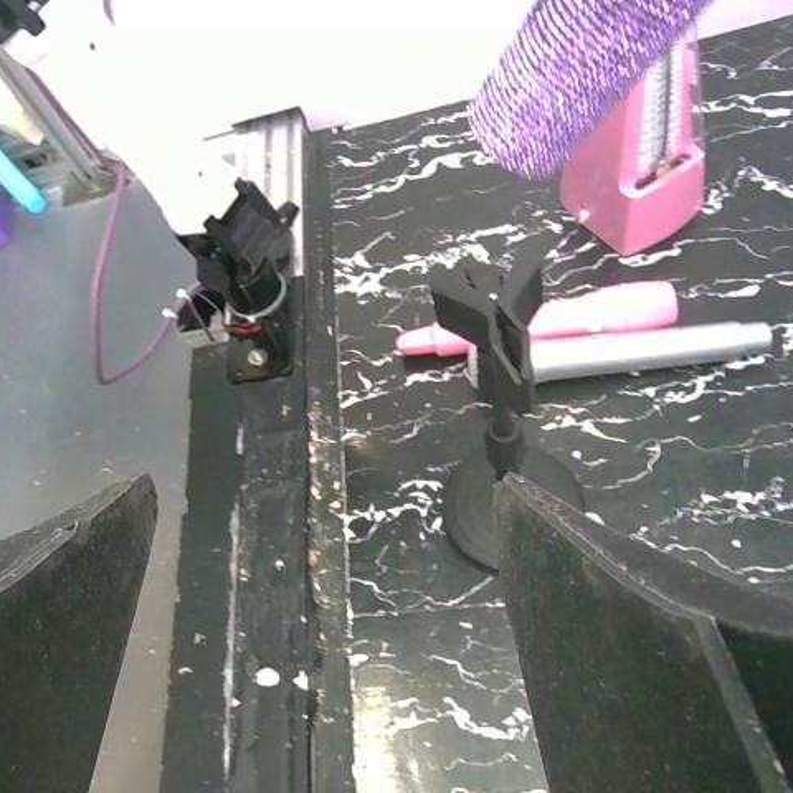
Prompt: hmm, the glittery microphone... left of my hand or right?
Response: right

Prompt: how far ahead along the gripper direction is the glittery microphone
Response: 10.1cm

